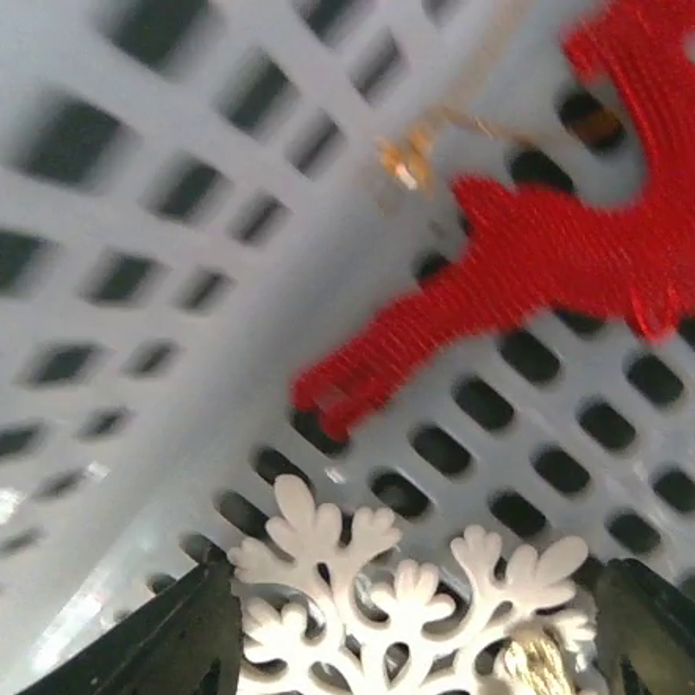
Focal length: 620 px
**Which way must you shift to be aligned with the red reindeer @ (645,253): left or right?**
right

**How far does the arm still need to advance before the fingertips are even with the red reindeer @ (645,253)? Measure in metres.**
0.008

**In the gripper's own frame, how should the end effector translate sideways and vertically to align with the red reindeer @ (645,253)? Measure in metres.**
0.029 right; 0.051 up

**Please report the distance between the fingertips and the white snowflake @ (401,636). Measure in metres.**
0.008

